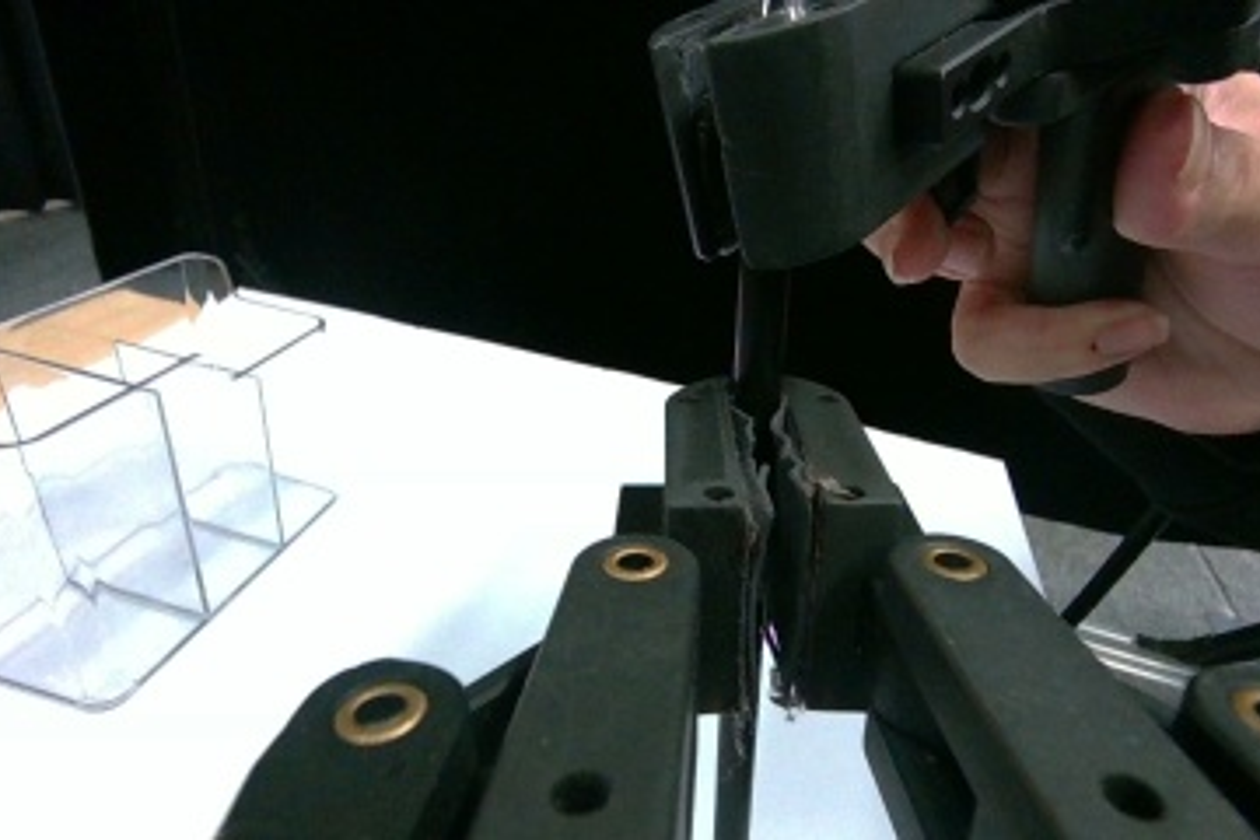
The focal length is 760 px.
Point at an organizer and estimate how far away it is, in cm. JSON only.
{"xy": [120, 509], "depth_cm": 22.5}
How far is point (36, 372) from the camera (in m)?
0.240
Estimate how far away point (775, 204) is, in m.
0.076
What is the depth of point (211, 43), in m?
1.076
